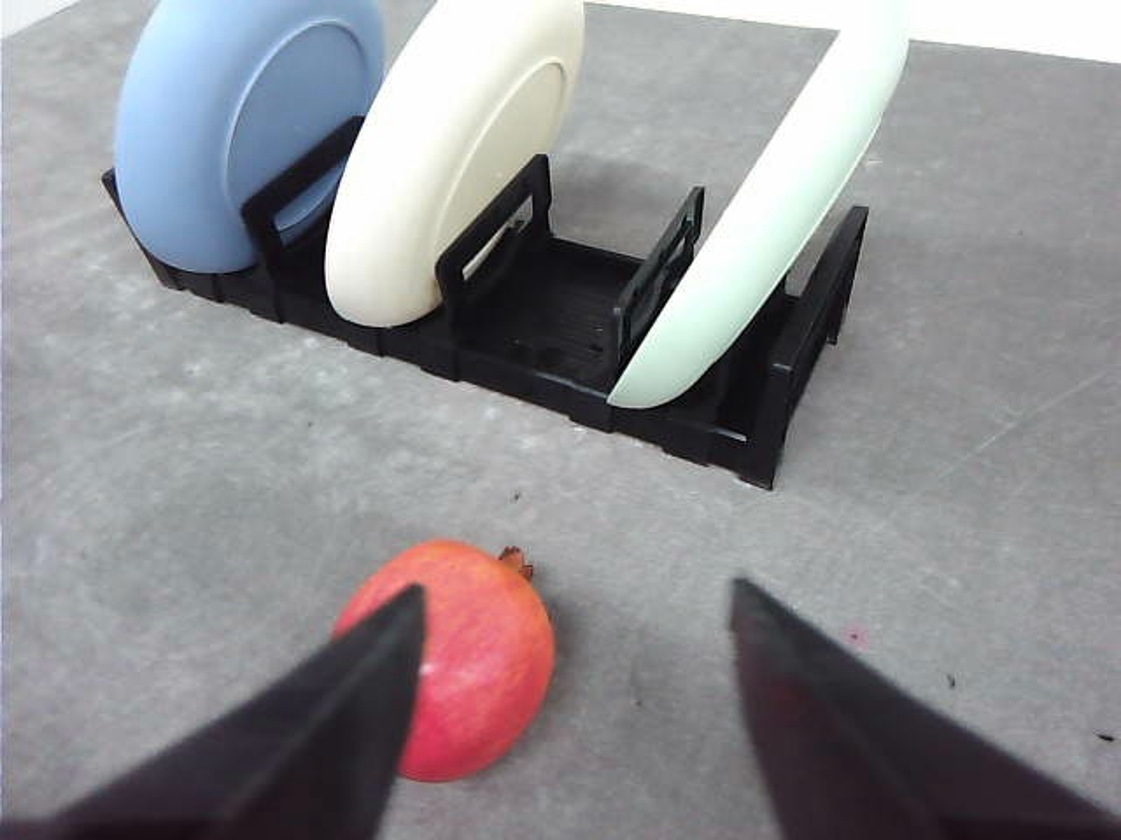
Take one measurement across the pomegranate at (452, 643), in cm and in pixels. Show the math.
Physical span ≈ 7.6 cm
Edge pixels: (407, 550), (505, 751)
Span in the image = sqrt((505 - 407)^2 + (751 - 550)^2) = 224 px
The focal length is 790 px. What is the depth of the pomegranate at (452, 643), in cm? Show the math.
Depth = focal length * physical span / span in the image = 790 * 7.6 / 224 = 26.8 cm
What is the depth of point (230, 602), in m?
0.345
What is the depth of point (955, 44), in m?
0.616
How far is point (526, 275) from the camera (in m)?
0.467
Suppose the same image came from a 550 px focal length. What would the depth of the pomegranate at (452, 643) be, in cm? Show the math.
Depth = focal length * physical span / span in the image = 550 * 7.6 / 224 = 18.7 cm
